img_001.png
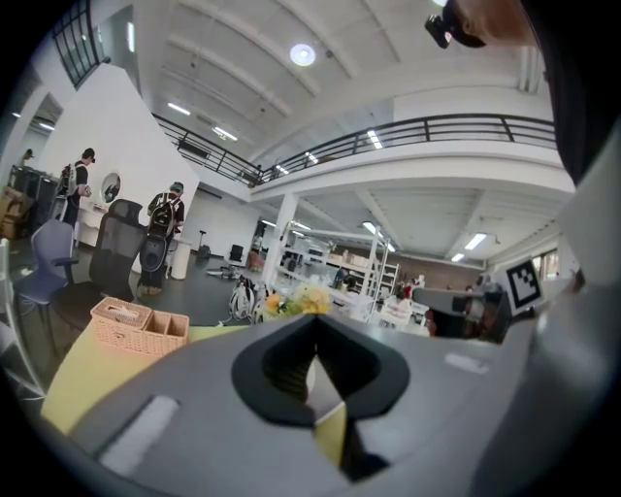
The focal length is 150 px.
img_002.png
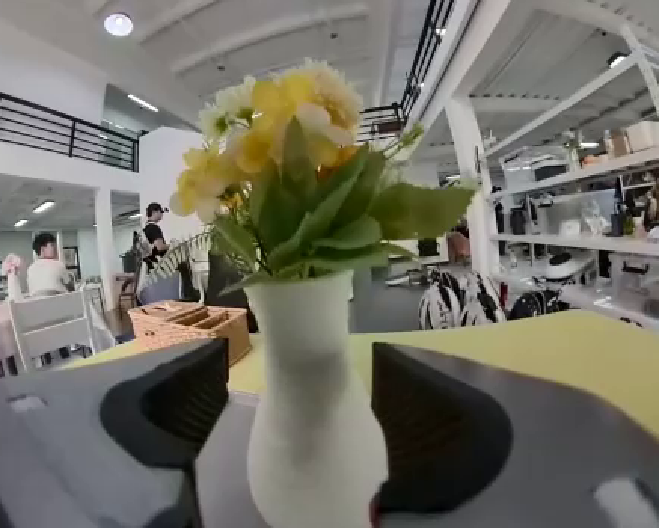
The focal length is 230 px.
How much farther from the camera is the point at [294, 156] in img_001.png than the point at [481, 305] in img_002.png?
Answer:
7.9 ft.
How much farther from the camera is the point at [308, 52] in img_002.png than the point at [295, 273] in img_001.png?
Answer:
6.4 ft.
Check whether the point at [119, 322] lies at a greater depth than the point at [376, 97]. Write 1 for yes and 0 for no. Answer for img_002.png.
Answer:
0
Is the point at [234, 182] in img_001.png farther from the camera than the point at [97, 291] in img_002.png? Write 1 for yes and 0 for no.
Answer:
1
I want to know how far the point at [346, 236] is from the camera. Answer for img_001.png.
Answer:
6.8 ft.
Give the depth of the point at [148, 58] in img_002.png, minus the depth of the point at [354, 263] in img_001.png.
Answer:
4.3 ft.
